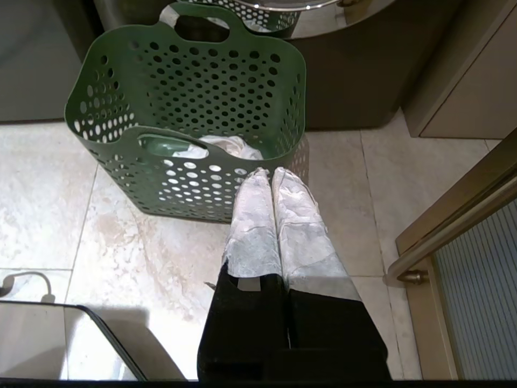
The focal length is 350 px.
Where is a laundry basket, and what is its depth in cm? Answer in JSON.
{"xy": [160, 82], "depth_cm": 73.2}
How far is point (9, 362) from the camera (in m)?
0.424
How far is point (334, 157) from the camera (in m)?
0.865
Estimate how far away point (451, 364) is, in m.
0.577
